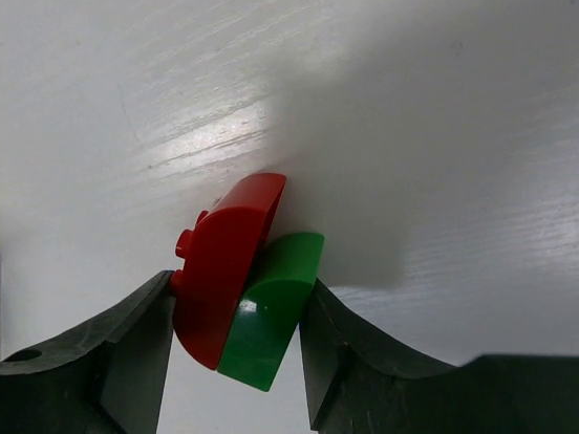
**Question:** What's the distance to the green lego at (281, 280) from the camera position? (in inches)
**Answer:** 4.7 inches.

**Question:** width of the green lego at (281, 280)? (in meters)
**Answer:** 0.018 meters wide.

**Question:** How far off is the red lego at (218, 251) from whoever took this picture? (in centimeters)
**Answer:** It's roughly 11.8 centimeters from the lens.

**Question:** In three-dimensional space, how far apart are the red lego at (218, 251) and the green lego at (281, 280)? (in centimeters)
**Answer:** About 2.0 centimeters apart.

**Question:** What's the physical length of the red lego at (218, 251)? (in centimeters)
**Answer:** It comes to about 5.8 centimeters.

